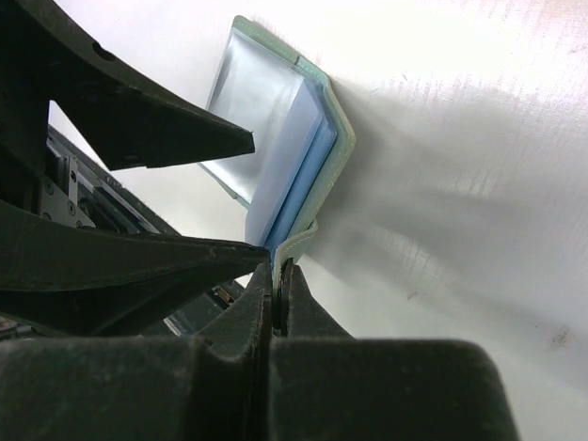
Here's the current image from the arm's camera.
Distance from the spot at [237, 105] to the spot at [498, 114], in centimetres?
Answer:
roughly 15.4 centimetres
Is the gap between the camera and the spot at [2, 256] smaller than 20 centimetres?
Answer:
yes
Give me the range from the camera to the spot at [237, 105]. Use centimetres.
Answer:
roughly 24.0 centimetres
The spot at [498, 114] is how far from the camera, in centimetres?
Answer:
roughly 14.5 centimetres
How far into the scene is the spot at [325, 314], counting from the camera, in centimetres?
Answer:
roughly 9.2 centimetres
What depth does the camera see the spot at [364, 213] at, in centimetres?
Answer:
roughly 19.6 centimetres
